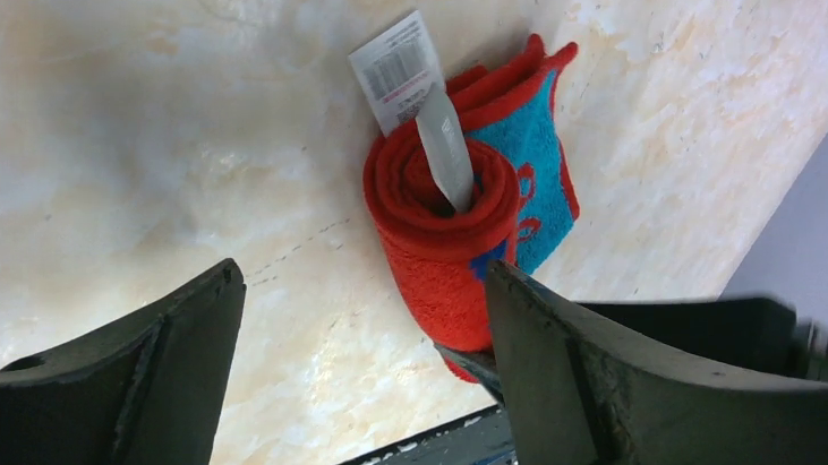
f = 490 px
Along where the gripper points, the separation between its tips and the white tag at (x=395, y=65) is 6.9 cm.
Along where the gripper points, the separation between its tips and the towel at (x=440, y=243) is 1.4 cm.
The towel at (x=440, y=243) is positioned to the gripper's right.
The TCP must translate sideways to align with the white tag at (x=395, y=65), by 1.2 cm to the right.
